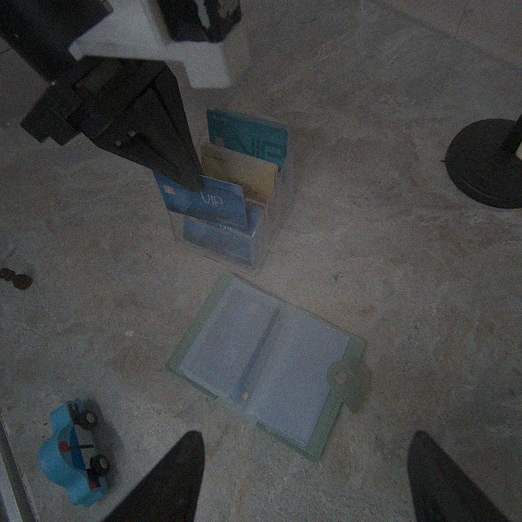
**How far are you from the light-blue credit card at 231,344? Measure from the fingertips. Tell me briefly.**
19.0 cm in a straight line.

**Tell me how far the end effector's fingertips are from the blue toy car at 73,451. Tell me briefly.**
The blue toy car at 73,451 is 23.4 cm away.

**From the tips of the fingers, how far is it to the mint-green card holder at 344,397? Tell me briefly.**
I estimate 14.8 cm.

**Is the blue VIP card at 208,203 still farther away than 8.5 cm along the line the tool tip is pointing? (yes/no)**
yes

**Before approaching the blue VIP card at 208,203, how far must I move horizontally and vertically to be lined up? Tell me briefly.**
Roughly 8.2 cm to the left and 2.5 cm up.

